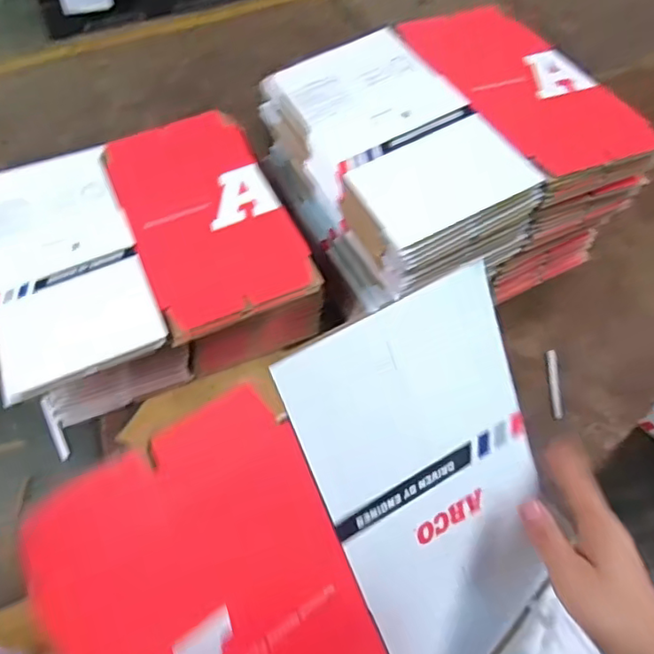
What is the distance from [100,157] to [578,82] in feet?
1.948

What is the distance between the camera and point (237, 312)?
0.604 meters

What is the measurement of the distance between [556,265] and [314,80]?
1.311 ft

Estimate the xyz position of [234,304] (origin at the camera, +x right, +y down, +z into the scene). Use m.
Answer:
(-0.099, -0.022, 0.606)

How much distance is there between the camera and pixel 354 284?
2.318 feet

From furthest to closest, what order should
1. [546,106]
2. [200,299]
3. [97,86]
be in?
[97,86] → [546,106] → [200,299]

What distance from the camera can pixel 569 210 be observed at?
27.53 inches

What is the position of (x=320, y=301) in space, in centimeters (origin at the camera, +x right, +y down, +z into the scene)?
(-1.0, -2.9, 71.5)

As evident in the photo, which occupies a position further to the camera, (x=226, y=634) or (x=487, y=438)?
(x=487, y=438)

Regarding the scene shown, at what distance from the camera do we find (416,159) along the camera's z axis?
0.645m

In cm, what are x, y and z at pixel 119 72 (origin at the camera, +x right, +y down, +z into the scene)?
(-79.9, -96.4, 224.9)

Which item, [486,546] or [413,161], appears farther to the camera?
[413,161]

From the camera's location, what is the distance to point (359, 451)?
38.9 centimetres

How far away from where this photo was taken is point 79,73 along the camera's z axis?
7.546 feet

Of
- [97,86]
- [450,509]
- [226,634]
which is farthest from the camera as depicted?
[97,86]

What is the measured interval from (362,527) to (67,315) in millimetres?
391

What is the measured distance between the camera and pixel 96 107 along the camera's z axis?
2.234 m

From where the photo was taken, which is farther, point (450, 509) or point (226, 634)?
point (450, 509)

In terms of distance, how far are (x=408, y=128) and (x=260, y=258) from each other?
22.3 centimetres

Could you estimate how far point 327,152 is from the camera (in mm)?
690

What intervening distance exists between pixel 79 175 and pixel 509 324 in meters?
0.574

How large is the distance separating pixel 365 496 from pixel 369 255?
35.6 cm

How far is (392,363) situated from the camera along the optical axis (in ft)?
1.275
